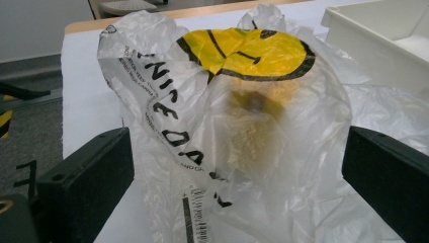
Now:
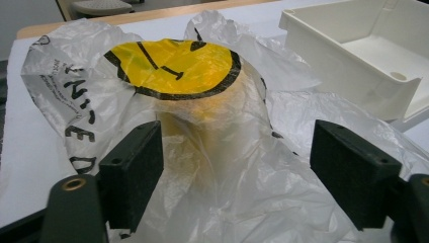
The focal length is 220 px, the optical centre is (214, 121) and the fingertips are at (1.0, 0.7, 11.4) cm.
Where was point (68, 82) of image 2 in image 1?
[149, 64]
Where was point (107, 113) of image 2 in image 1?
[187, 94]
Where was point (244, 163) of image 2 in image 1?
[326, 145]
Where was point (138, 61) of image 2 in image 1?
[207, 47]
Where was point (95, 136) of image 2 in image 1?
[177, 114]
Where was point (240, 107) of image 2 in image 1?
[323, 90]
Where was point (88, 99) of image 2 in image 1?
[171, 79]
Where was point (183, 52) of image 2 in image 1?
[253, 39]
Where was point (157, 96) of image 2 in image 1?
[241, 77]
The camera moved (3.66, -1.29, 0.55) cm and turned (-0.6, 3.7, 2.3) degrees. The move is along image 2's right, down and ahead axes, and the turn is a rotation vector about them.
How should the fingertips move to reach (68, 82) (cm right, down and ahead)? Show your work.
Match in image 1: (149, 64)
Lens distortion: small
Corrected for the turn = (149, 64) rotated by (0.6, -3.7, -2.3) degrees = (131, 63)
Shift in x = 131 − 68 = 63 px
Pixels from centre = 131 − 214 = -83 px
Depth = (focal length × move right − pixels from centre × move ahead) ÷ shift = (220 × 3.66 − (-83) × 0.55) ÷ 63 = (805.2 − (-45.65)) ÷ 63 = 850.85 ÷ 63 = 13.5 cm
Right of the camera = (x − centre x) × depth ÷ focal length = (68 − 214) × 13.5 ÷ 220 = -9.0 cm
Down from the camera = (y − centre y) × depth ÷ focal length = (82 − 121) × 13.5 ÷ 220 = -2.4 cm
From the fingertips = (right, down, depth) − fingertips = (-9.0, -2.4, 13.5) − (1.0, 0.7, 11.4) = (-10.0, -3.1, 2.1) cm
Would the fingertips close on that exact spot? no
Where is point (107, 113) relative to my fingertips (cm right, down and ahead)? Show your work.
Match in image 1: (187, 94)
Lens distortion: small
Corrected for the turn = (187, 94) rotated by (0.6, -3.7, -2.3) degrees = (171, 93)
Shift in x = 171 − 107 = 64 px
Pixels from centre = 171 − 214 = -43 px
Depth = (focal length × move right − pixels from centre × move ahead) ÷ shift = (220 × 3.66 − (-43) × 0.55) ÷ 64 = (805.2 − (-23.65)) ÷ 64 = 828.85 ÷ 64 = 13.0 cm
Right of the camera = (x − centre x) × depth ÷ focal length = (107 − 214) × 13.0 ÷ 220 = -6.3 cm
Down from the camera = (y − centre y) × depth ÷ focal length = (113 − 121) × 13.0 ÷ 220 = -0.5 cm
From the fingertips = (right, down, depth) − fingertips = (-6.3, -0.5, 13.0) − (1.0, 0.7, 11.4) = (-7.3, -1.2, 1.6) cm
Would the fingertips close on that exact spot? no
